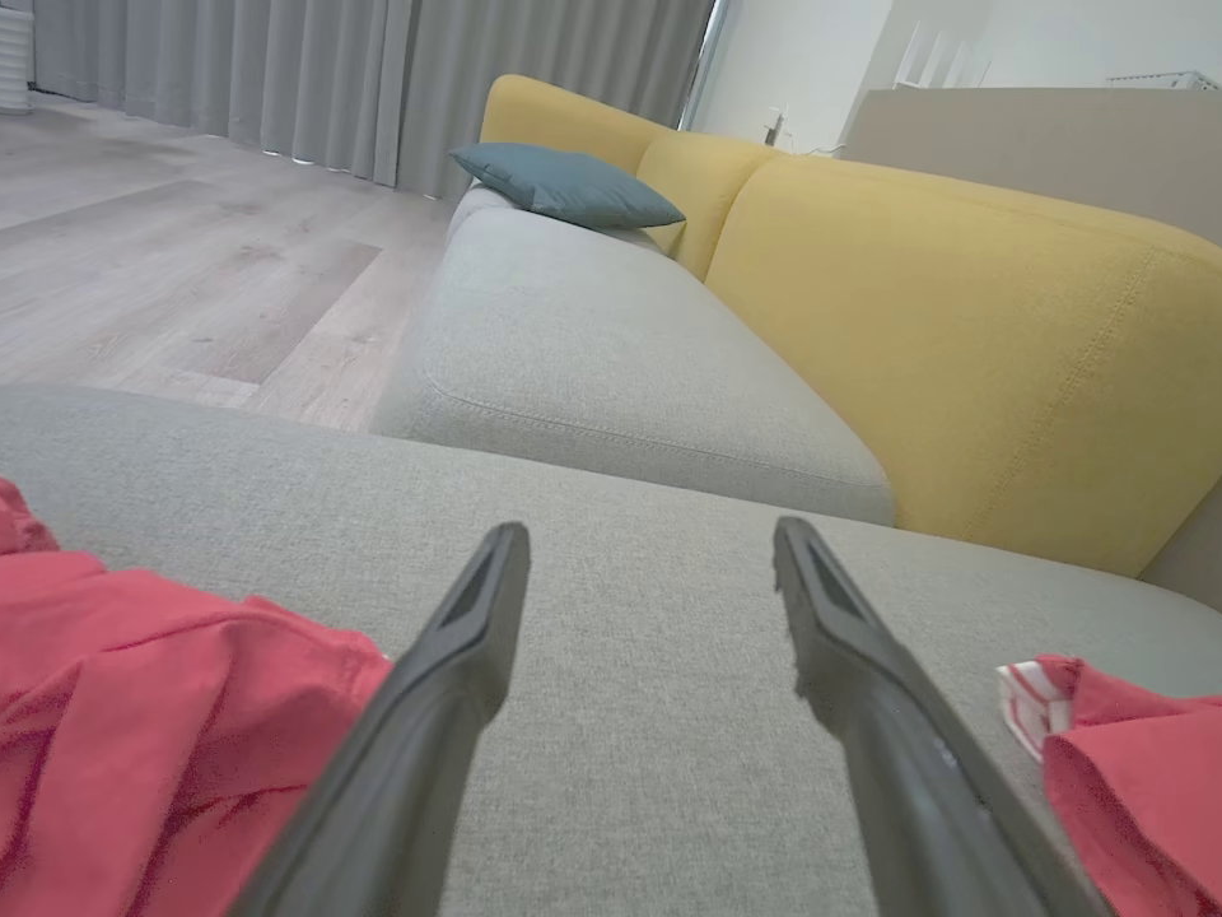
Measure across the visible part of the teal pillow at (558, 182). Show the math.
True size ≈ 66.0 cm
Endpoints: (451, 150), (685, 221)
Size in pixels = √((685 - 451)² + (221 - 150)²) = 245 px
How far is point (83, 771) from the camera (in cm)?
12.1
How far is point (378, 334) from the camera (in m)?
1.456
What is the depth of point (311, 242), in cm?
191.9
